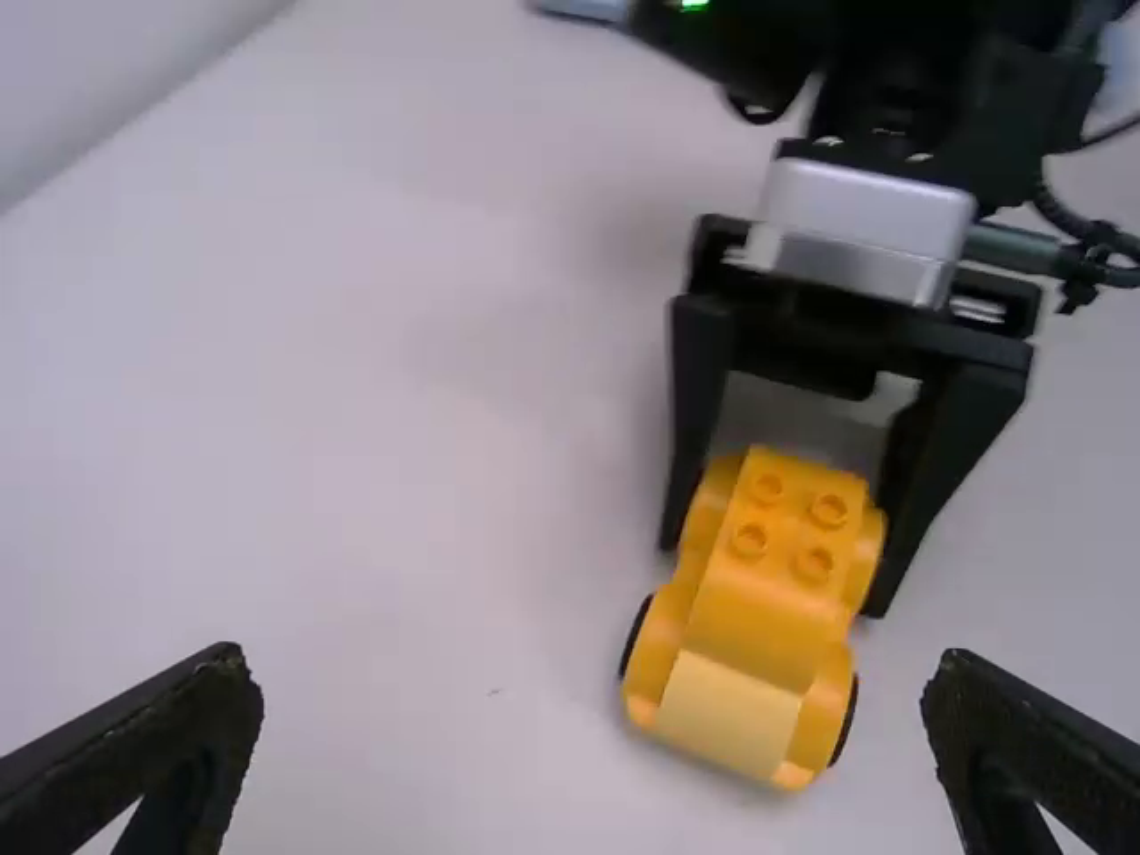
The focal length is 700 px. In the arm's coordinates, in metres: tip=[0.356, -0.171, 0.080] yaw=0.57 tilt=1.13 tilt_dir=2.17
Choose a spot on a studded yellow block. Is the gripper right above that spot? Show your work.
Studded yellow block: at (738, 677)
Where the gripper would land: (613, 829)
Offset right in the picture ≈ 0.033 m
Offset up in the picture ≈ 0.027 m
Picture right, in the arm's axes = (cos(yaw), sin(yaw)) = (cos(0.57), sin(0.57)) = (0.842, 0.540)
Picture up, in the arm's axes = (-sin(yaw), cos(yaw)) = (-0.540, 0.842)
Move = offset right * picture right + offset up * picture up = 0.033 * (0.842, 0.540) + 0.027 * (-0.540, 0.842) = (0.013, 0.041) m
New position = tip + move = (0.356, -0.171) + (0.013, 0.041) = (0.369, -0.130) m
Length of the move = sqrt(0.013^2 + 0.041^2) = 0.043 m
Lined up (within 0.02 m)? 0.043 >= 0.02, so no
